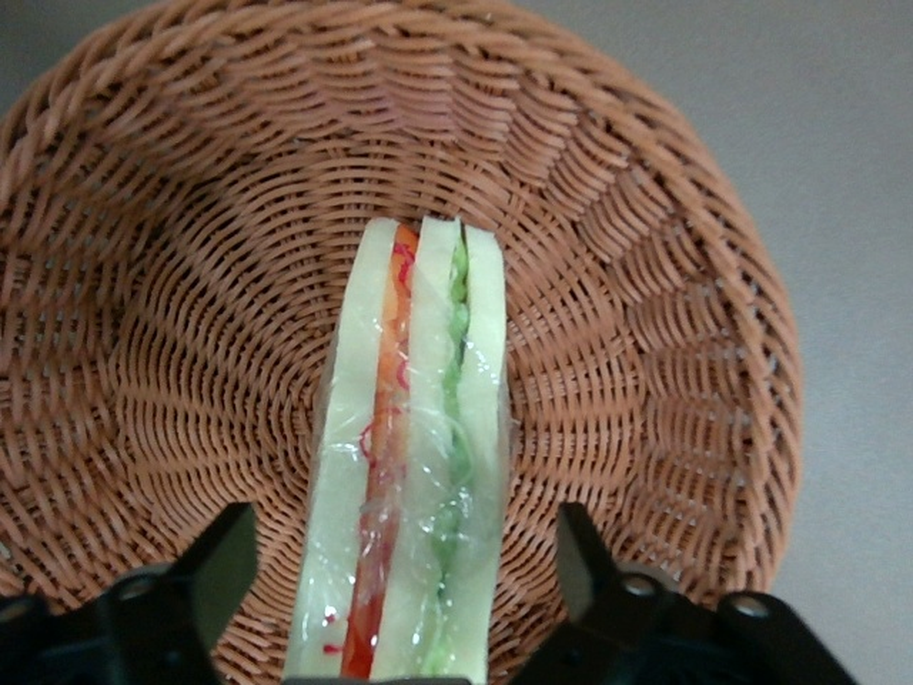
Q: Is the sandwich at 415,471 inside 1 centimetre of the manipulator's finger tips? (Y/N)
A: N
